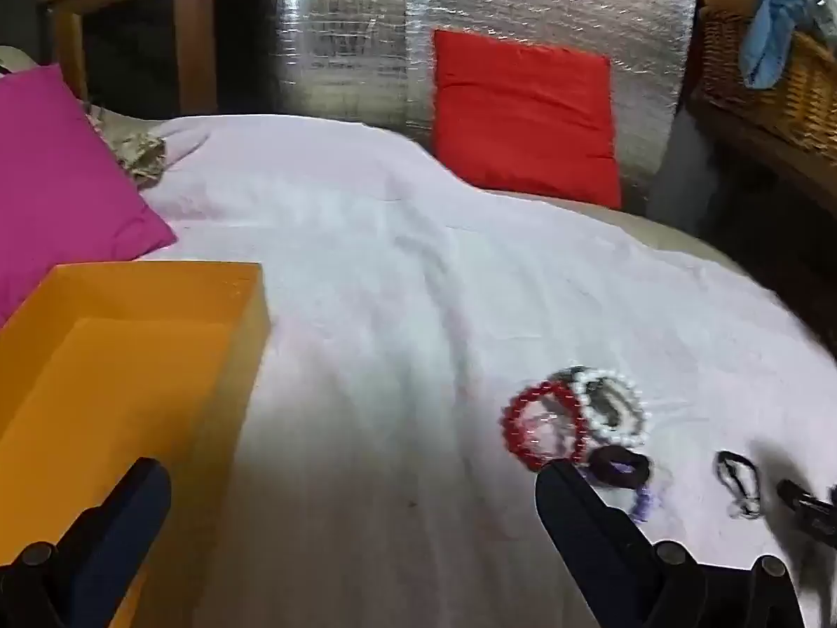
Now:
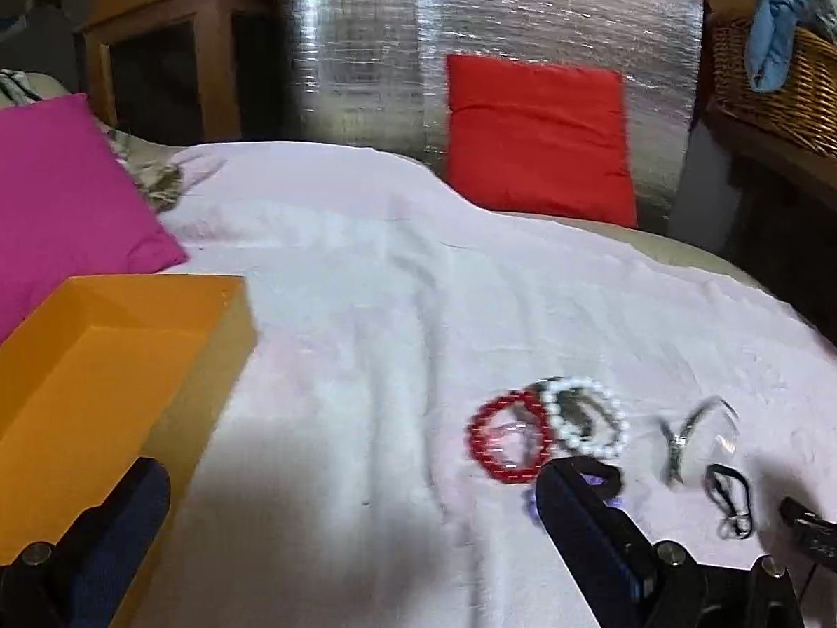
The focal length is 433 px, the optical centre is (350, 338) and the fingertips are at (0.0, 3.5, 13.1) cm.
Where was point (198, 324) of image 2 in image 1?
[209, 315]
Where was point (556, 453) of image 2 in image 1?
[589, 444]
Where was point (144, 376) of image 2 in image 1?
[150, 372]
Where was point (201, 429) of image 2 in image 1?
[229, 428]
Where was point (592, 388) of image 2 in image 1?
[616, 378]
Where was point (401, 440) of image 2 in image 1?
[436, 434]
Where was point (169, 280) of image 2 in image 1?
[172, 268]
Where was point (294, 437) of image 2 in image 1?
[325, 433]
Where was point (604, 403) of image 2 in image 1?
[626, 392]
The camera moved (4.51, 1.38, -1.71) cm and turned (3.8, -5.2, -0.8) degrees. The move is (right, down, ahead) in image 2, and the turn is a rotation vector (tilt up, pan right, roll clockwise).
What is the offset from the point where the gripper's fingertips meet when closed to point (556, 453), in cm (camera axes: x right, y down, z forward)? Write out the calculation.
In image 1: (589, 444)
Lens distortion: too large to triangulate
Depth by eye: about 25.0 cm
Right of the camera: about 13.3 cm
Down from the camera: about 7.4 cm
Offset = (right, down, depth) - fingertips = (13.3, 7.4, 25.0) - (0.0, 3.5, 13.1) = (13.3, 3.9, 11.9) cm
Between the fingers? no
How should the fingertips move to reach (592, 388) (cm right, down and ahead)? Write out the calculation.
In image 1: (616, 378)
Lens distortion: too large to triangulate
Depth by eye: about 27.2 cm
Right of the camera: about 17.3 cm
Down from the camera: about 3.5 cm
Offset = (right, down, depth) - fingertips = (17.3, 3.5, 27.2) - (0.0, 3.5, 13.1) = (17.3, 0.0, 14.1) cm
Between the fingers? no
